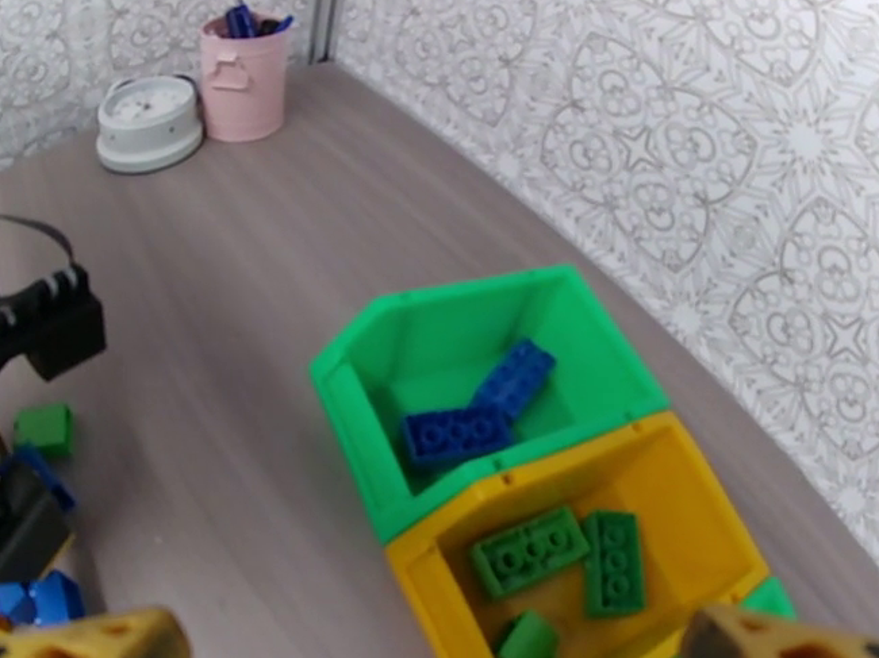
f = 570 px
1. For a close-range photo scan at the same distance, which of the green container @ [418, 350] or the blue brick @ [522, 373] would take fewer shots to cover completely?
The blue brick.
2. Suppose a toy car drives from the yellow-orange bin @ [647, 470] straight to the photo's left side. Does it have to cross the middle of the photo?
Yes.
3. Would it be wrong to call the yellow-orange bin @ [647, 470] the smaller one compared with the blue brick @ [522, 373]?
Yes.
